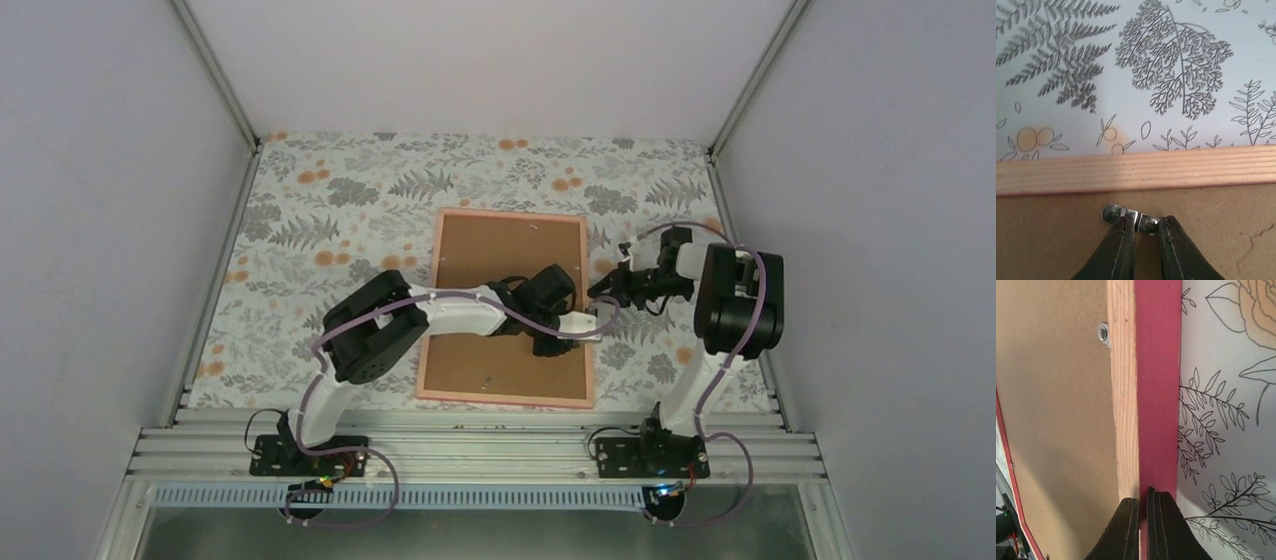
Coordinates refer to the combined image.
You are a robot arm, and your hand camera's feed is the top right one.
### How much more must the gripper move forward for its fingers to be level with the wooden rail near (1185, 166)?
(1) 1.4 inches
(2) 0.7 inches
2

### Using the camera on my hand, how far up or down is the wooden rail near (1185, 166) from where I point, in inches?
up by 0.7 inches

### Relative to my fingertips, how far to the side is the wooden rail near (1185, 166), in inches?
right by 0.6 inches

